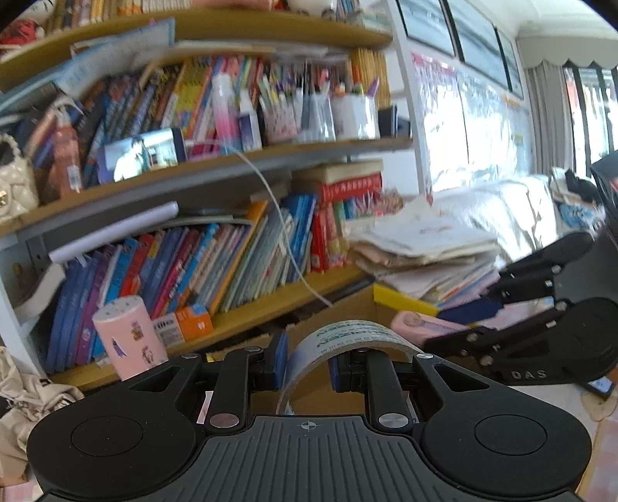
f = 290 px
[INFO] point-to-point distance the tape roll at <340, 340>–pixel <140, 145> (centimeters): 46.5
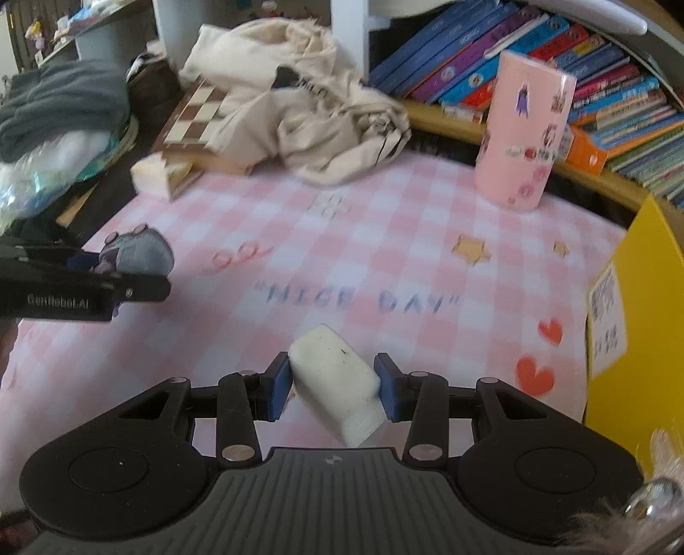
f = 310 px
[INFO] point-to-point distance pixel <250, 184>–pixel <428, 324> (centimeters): 24.5
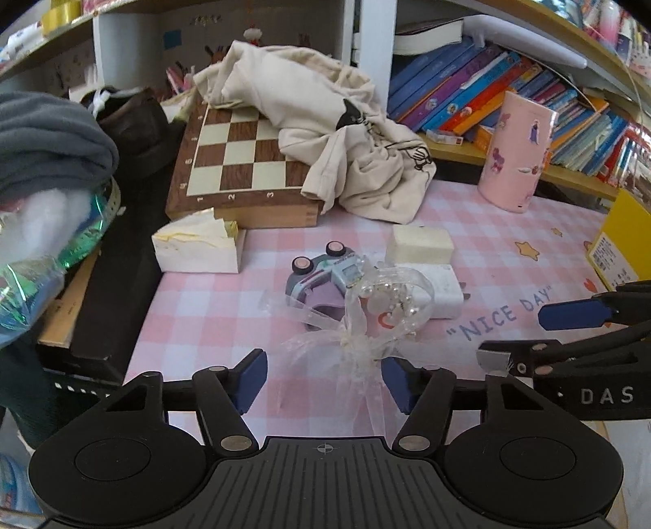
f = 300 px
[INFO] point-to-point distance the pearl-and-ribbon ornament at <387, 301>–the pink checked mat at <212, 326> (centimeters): 12.9
